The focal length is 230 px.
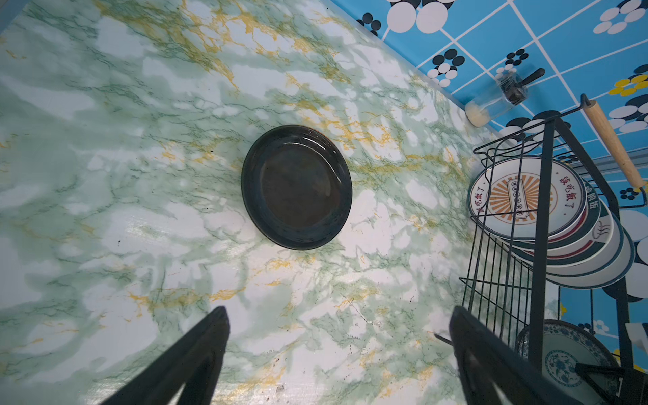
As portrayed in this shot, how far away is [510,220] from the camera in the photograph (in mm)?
449

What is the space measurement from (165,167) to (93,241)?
9.0 cm

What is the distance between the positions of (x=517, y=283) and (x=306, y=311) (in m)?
0.543

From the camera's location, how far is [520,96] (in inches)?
18.84

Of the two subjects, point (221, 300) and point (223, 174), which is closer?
point (221, 300)

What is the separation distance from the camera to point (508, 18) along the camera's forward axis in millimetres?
406

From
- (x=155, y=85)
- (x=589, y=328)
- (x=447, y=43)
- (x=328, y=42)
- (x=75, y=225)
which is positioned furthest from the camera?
(x=589, y=328)

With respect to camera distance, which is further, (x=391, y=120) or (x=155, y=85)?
(x=391, y=120)

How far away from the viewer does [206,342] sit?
0.082m

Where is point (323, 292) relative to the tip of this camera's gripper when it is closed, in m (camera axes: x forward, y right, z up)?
(0.223, -0.016, -0.084)

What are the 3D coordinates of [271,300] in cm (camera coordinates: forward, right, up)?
(28.5, -7.9, -13.0)

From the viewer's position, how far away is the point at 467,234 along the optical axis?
1.608 ft

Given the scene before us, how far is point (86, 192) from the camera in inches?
8.72

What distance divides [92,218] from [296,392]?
0.288 m

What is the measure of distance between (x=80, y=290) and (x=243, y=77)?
278 mm

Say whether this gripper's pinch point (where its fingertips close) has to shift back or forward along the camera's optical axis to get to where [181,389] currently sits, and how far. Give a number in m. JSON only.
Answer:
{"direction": "back", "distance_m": 0.020}

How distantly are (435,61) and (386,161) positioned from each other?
0.899ft

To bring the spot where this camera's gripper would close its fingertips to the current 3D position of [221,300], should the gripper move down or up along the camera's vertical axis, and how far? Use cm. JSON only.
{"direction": "down", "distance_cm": 6.8}

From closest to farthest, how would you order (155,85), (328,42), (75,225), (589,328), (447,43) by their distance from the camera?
(75,225), (155,85), (328,42), (447,43), (589,328)

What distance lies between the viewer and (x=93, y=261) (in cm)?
21.6

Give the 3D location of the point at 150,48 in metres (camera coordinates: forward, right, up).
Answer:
(0.266, -0.218, 0.157)

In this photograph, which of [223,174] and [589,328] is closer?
[223,174]

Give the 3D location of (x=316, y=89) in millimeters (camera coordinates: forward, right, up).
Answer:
(368, -29, 153)

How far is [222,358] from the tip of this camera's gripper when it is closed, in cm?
4.9

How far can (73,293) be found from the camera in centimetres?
20.7

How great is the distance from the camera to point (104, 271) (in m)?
0.218

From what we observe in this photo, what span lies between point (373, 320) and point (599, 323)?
0.699 m
